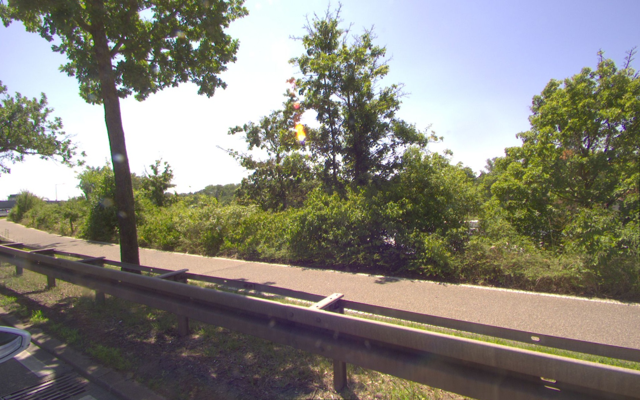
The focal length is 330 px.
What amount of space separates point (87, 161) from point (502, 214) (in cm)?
1715

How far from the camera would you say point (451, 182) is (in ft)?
21.4

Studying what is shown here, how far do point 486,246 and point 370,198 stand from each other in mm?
2592

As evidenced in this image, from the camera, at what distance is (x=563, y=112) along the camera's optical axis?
674 cm

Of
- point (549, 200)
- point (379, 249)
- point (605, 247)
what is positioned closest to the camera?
point (605, 247)

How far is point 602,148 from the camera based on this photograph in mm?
7221

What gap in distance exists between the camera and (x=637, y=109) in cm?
552

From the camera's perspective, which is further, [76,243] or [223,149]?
[223,149]

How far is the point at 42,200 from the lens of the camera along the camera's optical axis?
2952 cm

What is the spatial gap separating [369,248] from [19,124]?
45.2 feet

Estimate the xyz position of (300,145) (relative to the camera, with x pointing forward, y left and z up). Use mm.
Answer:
(9374, 562, 1668)

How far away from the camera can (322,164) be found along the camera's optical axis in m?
10.2

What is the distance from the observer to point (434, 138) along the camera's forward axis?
8.78m

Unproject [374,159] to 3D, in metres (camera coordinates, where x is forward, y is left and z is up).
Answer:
(8.18, -1.34, 1.11)

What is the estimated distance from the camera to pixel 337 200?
7.33 m

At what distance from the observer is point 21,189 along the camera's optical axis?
2882 cm

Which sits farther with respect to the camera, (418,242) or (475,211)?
(475,211)

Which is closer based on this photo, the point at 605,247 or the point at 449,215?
the point at 605,247

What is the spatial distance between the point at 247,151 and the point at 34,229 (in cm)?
1472

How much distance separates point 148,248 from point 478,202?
9343 millimetres

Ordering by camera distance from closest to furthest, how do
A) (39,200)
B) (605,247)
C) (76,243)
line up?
(605,247) → (76,243) → (39,200)

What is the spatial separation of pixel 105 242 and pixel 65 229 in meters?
5.28

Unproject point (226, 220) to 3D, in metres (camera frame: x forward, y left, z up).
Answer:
(9.35, 2.67, -0.40)
